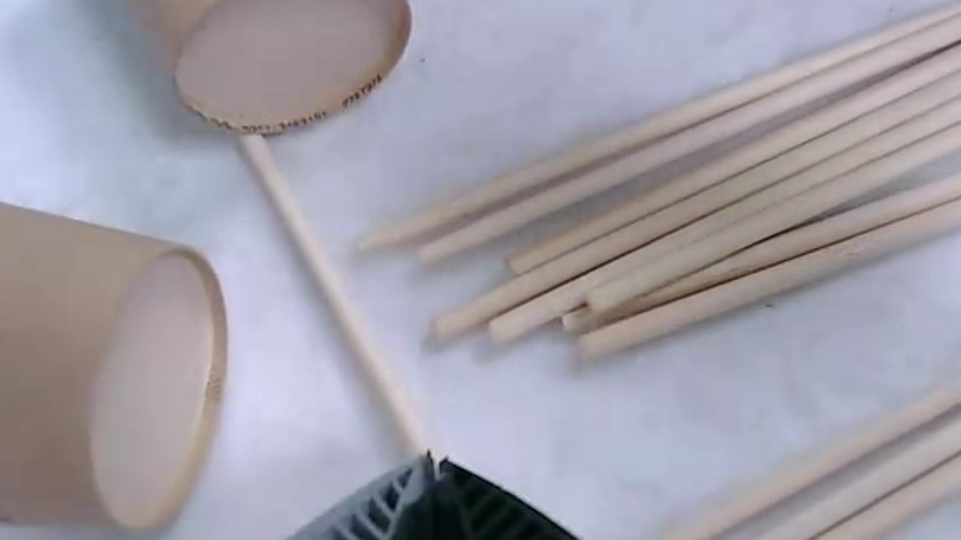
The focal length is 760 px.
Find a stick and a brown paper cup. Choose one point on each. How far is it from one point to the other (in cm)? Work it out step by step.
Stick: pixel (393, 394), depth ~ 16.3 cm
Brown paper cup: pixel (83, 334), depth ~ 11.5 cm
Offset in the image plane ~ 4.4 cm
Depth offset = 16.3 - 11.5 = 4.8 cm
Distance = sqrt(offset in the image plane**2 + depth offset**2) = sqrt(4.4**2 + 4.8**2) = 6.5 cm
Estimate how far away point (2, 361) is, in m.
0.114
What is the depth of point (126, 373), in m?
0.127
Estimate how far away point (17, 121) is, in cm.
20.1
